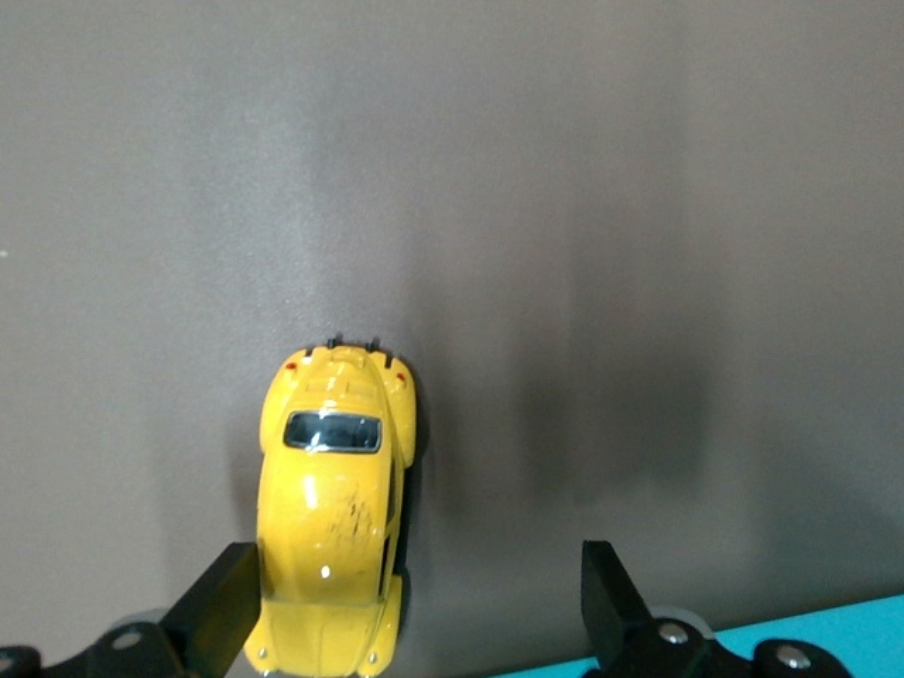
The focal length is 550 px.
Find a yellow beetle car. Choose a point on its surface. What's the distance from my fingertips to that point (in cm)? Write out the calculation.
Where the fingertips would meet: pixel (422, 552), depth ≈ 16.4 cm
Yellow beetle car: pixel (336, 417), depth ≈ 15.1 cm
Ahead = object depth - fingertip depth = 15.1 - 16.4 = -1.3 cm
Right of the fingertips ≈ -2.3 cm
Down from the fingertips ≈ -4.2 cm
Distance = √(ahead² + right² + down²) = √((-1.3)² + (-2.3)² + (-4.2)²) = 5.0 cm
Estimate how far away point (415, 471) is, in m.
0.180
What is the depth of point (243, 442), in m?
0.175
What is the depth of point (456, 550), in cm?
18.3
